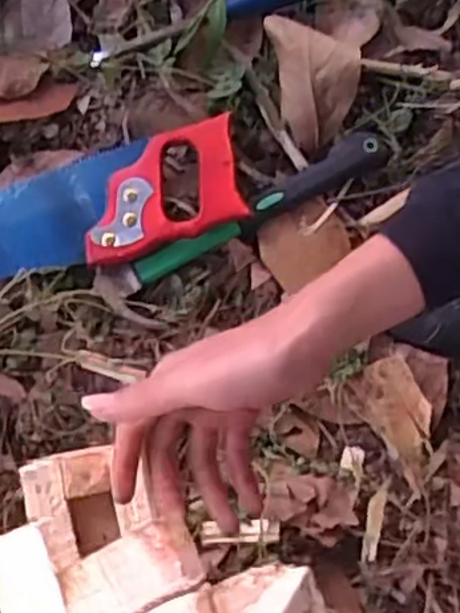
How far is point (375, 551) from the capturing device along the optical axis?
0.633 metres

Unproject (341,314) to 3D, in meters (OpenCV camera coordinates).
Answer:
(0.060, 0.003, 0.442)

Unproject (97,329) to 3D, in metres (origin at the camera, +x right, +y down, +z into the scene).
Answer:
(-0.108, 0.017, 0.645)

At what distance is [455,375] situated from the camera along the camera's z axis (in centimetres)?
64.6

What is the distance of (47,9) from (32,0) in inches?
0.57

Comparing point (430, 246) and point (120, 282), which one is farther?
point (120, 282)

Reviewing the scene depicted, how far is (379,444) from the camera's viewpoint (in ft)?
2.116

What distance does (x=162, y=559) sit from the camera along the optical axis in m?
0.403

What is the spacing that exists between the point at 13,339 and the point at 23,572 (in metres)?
0.245

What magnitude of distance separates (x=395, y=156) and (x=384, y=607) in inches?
13.80

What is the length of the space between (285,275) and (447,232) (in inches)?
9.04

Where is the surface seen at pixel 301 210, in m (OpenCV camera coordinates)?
(0.058, -0.080, 0.653)

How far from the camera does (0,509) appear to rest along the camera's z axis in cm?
63.0

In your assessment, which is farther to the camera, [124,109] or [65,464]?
[124,109]

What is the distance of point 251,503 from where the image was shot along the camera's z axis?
0.511 m

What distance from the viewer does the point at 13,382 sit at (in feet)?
2.081

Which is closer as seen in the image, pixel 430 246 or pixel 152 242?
pixel 430 246

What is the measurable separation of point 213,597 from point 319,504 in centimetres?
22.7

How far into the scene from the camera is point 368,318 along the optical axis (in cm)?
45.1

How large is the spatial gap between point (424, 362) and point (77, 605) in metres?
0.344

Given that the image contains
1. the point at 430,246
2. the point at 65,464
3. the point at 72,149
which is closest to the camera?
the point at 430,246

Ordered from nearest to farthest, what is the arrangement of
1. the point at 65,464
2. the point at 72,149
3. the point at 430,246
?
1. the point at 430,246
2. the point at 65,464
3. the point at 72,149

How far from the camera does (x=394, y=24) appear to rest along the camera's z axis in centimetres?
66.0
